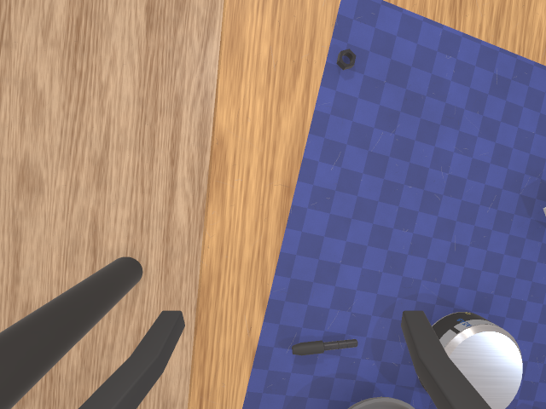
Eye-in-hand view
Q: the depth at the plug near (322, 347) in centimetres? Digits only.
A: 25.8
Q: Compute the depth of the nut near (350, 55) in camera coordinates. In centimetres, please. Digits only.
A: 24.9
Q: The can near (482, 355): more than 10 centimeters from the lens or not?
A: Yes
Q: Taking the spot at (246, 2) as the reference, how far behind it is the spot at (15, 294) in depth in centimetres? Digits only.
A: 71.1
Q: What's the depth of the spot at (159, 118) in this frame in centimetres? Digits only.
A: 95.7
